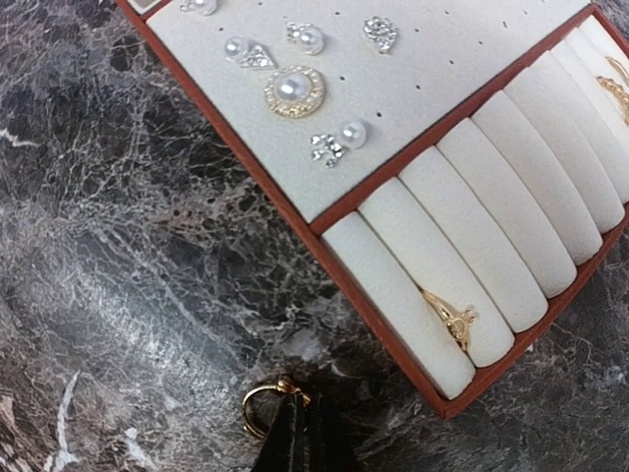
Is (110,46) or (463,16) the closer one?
(463,16)

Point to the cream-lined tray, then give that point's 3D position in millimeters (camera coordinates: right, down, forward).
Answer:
[442, 59], at (39, -50, 80)

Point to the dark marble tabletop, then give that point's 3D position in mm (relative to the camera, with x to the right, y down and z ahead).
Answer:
(119, 296), at (-65, 21, 104)

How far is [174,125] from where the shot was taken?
107 millimetres

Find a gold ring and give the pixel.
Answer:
(257,407)

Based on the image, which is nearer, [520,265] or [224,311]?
[520,265]

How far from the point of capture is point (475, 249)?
0.079m

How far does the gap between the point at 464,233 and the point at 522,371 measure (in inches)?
2.43

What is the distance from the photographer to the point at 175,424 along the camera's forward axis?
3.91 inches

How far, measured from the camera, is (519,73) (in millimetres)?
79

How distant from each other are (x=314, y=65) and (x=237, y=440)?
0.118 metres

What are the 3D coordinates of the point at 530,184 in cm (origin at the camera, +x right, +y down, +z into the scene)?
(6.2, -1.4, 7.8)

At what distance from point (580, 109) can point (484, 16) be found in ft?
0.142

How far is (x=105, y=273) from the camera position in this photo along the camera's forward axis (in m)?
0.105

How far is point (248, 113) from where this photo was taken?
0.081 metres

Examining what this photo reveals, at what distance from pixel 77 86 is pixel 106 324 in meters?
0.100

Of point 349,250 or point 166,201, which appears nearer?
point 349,250

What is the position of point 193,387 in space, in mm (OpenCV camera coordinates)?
(-37, 50, 100)

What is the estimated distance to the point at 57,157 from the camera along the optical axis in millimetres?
109

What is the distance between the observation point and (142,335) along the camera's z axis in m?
0.102
